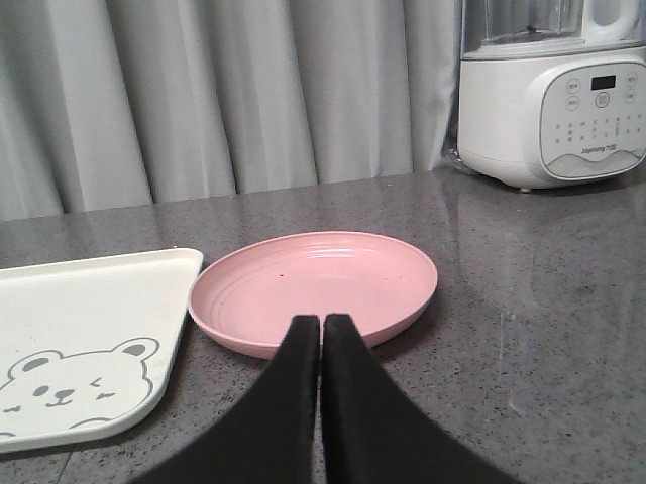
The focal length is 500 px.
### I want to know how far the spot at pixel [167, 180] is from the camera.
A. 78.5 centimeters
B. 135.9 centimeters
A

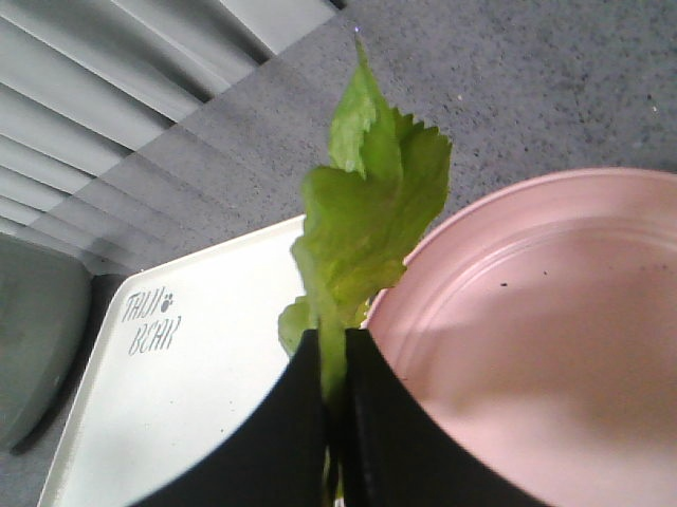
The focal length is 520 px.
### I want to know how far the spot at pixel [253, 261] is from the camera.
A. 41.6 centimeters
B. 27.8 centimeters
A

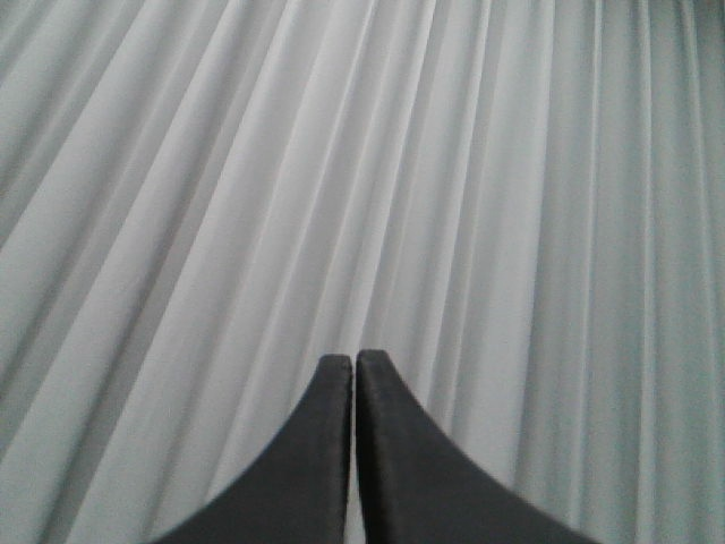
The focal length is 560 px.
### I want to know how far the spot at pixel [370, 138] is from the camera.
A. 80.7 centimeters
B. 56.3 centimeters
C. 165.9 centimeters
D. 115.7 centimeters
D

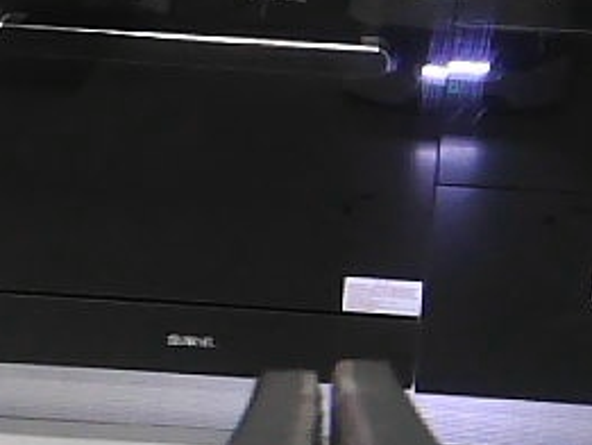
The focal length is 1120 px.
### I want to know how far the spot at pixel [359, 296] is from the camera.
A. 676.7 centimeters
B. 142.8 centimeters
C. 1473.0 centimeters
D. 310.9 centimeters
B

